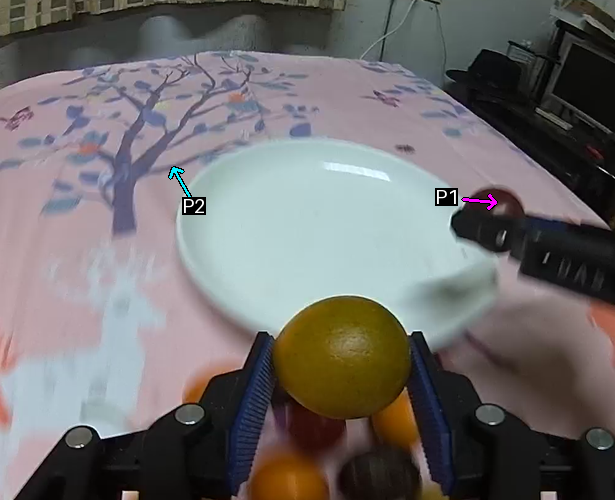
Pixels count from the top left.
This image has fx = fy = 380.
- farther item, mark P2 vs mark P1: mark P2
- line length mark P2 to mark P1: 12.3 in
